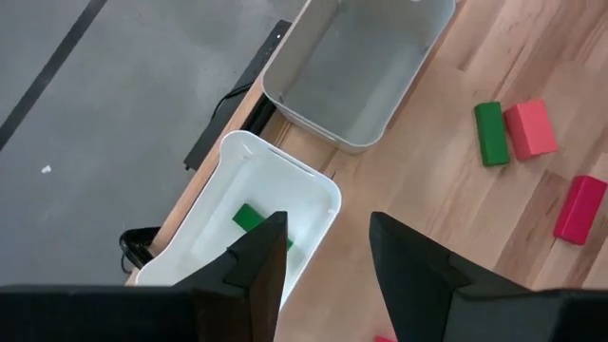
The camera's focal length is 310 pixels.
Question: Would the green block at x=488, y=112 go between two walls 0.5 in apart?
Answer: No.

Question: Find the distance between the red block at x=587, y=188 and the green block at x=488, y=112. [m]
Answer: 0.131 m.

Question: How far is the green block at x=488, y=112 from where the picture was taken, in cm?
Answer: 35.8 cm.

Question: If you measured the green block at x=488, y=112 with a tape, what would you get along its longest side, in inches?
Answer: 2.9 in.

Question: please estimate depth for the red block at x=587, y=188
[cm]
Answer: 33.3 cm.

